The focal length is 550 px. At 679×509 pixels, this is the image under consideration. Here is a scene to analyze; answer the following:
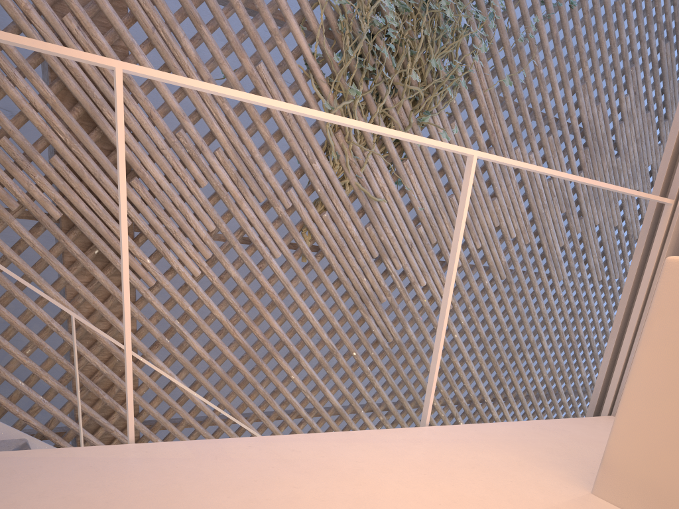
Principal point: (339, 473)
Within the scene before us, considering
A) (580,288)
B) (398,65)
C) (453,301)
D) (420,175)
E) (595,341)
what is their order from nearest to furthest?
(398,65) → (420,175) → (453,301) → (580,288) → (595,341)

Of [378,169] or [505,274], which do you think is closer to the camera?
[378,169]

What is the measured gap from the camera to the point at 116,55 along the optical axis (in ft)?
5.66

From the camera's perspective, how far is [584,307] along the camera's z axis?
3584 mm

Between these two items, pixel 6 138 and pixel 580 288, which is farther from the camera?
pixel 580 288

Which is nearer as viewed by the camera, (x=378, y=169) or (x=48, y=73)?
(x=48, y=73)

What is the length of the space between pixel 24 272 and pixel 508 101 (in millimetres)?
2331

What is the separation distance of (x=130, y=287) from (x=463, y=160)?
1.70 metres

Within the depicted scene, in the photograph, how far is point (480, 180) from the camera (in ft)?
8.92

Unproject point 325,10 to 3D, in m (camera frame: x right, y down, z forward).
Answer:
(-0.05, -1.72, 2.02)

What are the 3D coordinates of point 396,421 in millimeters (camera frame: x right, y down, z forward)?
(322, -295, 3102)

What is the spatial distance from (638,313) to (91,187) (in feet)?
5.65

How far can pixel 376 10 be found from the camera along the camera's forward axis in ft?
7.15

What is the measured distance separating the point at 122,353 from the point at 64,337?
0.20 metres

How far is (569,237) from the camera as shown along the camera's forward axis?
11.0ft

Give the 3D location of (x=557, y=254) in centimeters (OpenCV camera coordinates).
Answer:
(130, -131, 325)

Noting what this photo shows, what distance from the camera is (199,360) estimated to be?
2313mm

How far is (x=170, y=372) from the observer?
220 cm

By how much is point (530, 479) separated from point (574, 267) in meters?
3.03

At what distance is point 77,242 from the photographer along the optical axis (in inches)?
75.9

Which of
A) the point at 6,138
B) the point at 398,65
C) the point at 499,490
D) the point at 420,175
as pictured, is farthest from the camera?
the point at 420,175

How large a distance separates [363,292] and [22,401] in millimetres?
2231

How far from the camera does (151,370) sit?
143 inches
